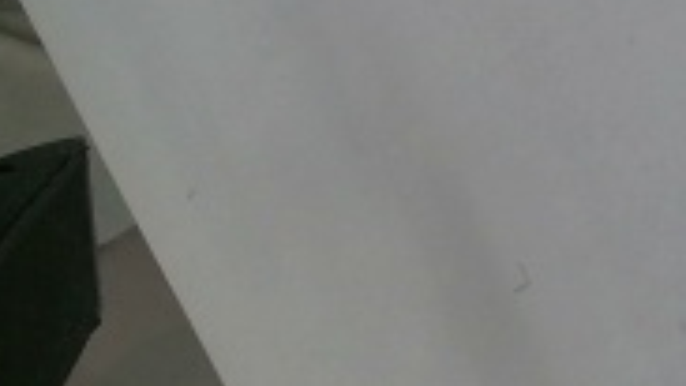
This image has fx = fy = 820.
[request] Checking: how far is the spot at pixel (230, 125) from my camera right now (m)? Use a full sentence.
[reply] The camera is separated from the spot at pixel (230, 125) by 0.257 meters.
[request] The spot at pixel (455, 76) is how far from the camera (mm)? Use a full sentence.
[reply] Relative to the camera, the spot at pixel (455, 76) sits at a depth of 254 millimeters.
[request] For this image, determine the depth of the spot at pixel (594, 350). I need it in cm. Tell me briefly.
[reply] The depth of the spot at pixel (594, 350) is 26.4 centimeters.
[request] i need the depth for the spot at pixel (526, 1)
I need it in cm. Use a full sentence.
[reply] From the lens, the spot at pixel (526, 1) is about 25.0 centimeters away.
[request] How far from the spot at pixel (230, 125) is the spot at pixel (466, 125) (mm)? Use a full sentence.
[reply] Measured in 3D, the distance from the spot at pixel (466, 125) to the spot at pixel (230, 125) is 74 millimeters.
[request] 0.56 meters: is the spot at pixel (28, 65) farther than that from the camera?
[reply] no
